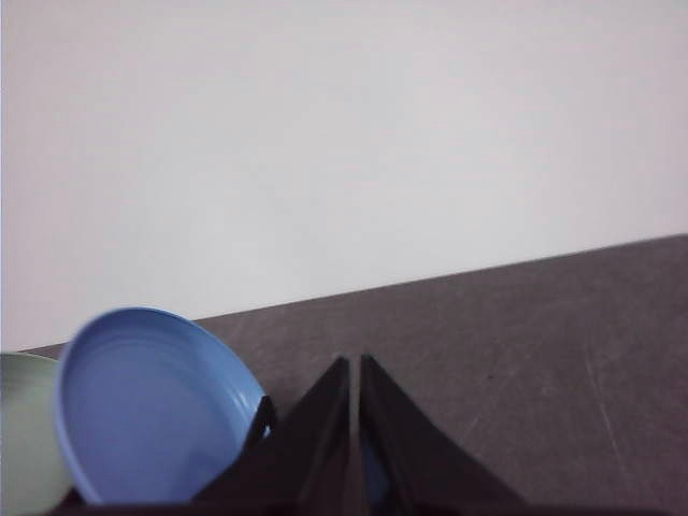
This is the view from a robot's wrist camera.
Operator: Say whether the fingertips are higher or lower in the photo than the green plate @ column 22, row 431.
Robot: Higher.
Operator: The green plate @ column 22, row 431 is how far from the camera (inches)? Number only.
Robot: 15.9
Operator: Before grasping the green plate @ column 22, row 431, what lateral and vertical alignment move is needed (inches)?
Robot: left 10.8, down 8.3
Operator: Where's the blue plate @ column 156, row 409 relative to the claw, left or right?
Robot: left
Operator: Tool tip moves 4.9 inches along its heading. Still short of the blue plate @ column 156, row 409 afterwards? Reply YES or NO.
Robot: YES.
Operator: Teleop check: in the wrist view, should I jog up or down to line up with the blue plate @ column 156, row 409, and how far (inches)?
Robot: down 6.1
